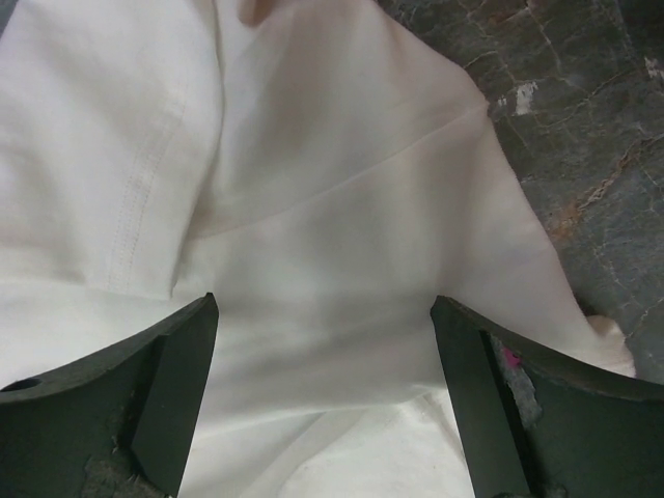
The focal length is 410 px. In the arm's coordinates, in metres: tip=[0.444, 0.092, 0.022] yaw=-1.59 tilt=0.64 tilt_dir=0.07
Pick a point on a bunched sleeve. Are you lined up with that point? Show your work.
Bunched sleeve: at (342, 208)
Spot straight below the gripper: (324, 306)
Offset right in the image ≈ 0.006 m
Offset up in the image ≈ 0.036 m
Image right, in the arm's axes = (cos(yaw), sin(yaw)) = (cos(-1.59), sin(-1.59)) = (-0.019, -1.000)
Image up, in the arm's axes = (-sin(yaw), cos(yaw)) = (1.000, -0.019)
Move = offset right × image right + offset up × image up = 0.006 × (-0.019, -1.000) + 0.036 × (1.000, -0.019) = (0.036, -0.007) m
New position = tip + move = (0.444, 0.092) + (0.036, -0.007) = (0.480, 0.085) m
Distance to move = √(0.036² + (-0.007)²) = 0.037 m
Lined up (within 0.02 m)? 0.037 ≥ 0.02, so no
